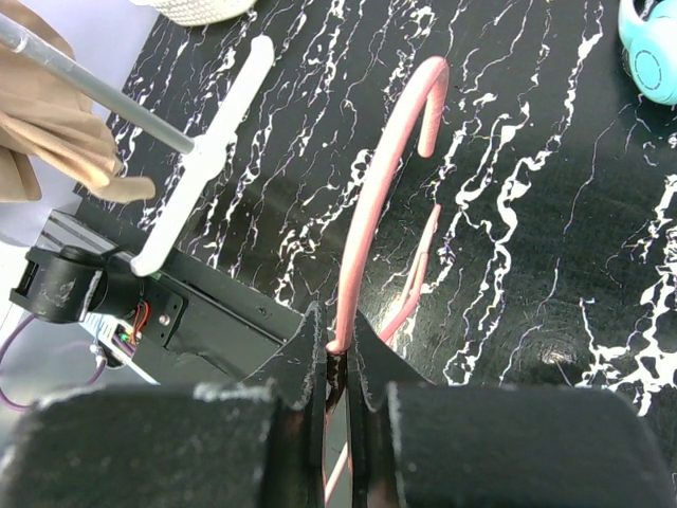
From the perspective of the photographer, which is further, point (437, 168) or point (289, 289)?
point (289, 289)

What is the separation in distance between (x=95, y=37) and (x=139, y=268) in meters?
0.431

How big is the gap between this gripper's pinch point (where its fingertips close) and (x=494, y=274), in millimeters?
273

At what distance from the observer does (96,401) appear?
1.33 inches

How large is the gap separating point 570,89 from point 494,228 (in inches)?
5.98

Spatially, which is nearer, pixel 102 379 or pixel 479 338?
pixel 479 338

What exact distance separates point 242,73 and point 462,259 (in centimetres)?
40.7

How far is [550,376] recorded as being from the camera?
0.342 m

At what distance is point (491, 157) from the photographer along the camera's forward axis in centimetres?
41.0

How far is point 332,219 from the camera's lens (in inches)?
18.69

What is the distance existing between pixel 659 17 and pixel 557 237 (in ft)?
0.593

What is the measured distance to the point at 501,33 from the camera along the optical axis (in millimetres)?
437

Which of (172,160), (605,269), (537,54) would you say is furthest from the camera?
(172,160)

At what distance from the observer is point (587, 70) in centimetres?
38.9

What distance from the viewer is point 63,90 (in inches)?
16.07

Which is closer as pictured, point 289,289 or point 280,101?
point 289,289

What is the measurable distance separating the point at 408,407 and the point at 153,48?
86.0 cm

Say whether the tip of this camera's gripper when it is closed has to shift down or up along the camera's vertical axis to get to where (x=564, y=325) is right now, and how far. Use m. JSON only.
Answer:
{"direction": "down", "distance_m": 0.037}

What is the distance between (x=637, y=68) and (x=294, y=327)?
39.9 cm

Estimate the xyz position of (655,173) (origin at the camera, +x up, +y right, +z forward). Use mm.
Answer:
(72, 263, 344)

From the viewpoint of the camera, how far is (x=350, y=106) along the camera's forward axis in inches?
19.79

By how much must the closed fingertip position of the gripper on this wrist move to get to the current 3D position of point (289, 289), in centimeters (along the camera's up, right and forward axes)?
(-1.6, -6.0, 32.8)

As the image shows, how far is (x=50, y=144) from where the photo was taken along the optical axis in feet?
1.186

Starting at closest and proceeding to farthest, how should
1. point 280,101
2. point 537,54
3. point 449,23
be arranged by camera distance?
point 537,54
point 449,23
point 280,101

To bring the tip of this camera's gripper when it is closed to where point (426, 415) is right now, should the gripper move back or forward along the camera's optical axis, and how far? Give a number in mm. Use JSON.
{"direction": "back", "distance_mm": 114}

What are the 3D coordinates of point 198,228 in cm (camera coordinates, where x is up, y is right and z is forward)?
(4.2, -19.8, 56.7)

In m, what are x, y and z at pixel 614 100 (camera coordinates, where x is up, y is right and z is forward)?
(0.144, 0.247, 0.373)
